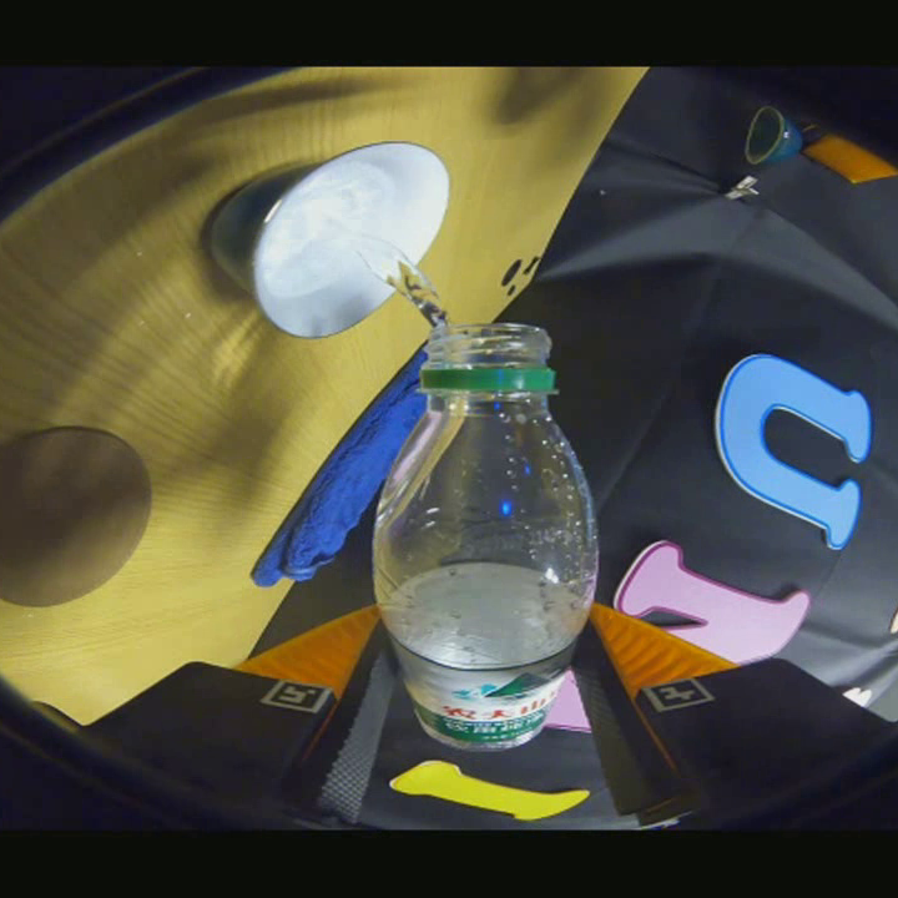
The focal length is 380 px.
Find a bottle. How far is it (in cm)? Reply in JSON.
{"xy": [484, 544], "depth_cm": 9.2}
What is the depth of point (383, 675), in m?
0.102
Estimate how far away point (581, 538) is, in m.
0.100
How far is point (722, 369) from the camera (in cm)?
48.2
